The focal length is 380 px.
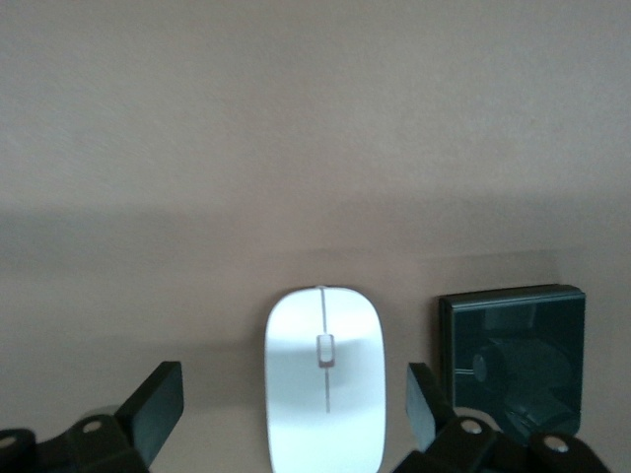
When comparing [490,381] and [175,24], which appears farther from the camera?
[490,381]

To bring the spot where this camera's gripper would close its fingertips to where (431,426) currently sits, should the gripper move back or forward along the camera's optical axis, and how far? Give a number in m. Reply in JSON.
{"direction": "back", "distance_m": 0.046}

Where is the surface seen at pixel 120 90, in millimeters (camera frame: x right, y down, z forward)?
(-89, -68, 171)

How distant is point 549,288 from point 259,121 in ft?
0.55

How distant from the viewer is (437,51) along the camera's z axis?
17.9cm

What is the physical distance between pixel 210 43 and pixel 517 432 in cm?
24.4

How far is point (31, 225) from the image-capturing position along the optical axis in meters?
0.18

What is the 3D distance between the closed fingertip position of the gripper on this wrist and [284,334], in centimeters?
2.2

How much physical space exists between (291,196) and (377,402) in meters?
0.11

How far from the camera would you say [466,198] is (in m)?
0.19

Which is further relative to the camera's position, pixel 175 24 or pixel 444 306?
pixel 444 306

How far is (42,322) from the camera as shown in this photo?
18.4 centimetres

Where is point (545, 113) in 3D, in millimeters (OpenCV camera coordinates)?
(113, -63, 188)

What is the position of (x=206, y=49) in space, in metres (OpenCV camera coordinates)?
(-0.051, -0.086, 0.171)

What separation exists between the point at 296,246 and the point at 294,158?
43 mm

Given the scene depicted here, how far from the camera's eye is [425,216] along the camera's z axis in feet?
0.63

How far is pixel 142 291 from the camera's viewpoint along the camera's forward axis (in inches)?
7.31

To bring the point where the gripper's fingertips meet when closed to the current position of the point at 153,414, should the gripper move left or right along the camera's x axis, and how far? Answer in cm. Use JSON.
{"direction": "left", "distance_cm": 4.4}

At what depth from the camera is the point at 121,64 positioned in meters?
0.17

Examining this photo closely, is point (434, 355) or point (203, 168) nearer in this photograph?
point (203, 168)

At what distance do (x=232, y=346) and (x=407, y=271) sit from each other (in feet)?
0.32

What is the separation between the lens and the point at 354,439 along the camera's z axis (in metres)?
0.18

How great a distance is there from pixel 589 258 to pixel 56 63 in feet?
0.91

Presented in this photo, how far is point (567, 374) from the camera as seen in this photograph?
19.6 cm

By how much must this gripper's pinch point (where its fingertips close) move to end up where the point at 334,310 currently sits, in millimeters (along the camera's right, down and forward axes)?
(18, -30, 11)
